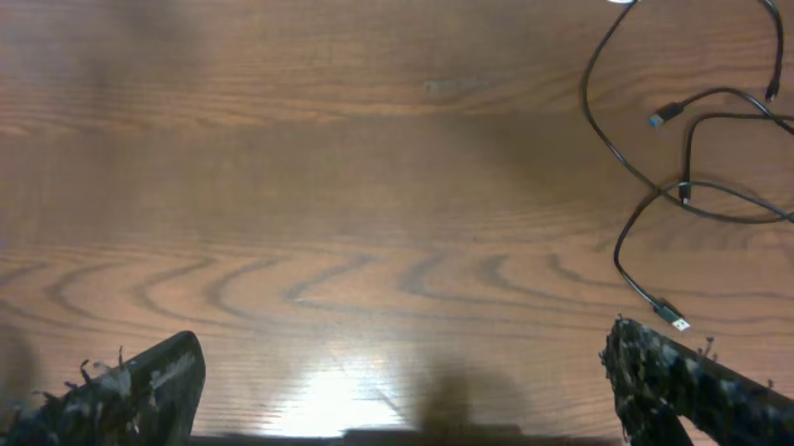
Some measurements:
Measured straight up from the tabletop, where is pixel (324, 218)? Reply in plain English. It's 0.000 m up.
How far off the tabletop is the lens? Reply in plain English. It's 0.479 m up.
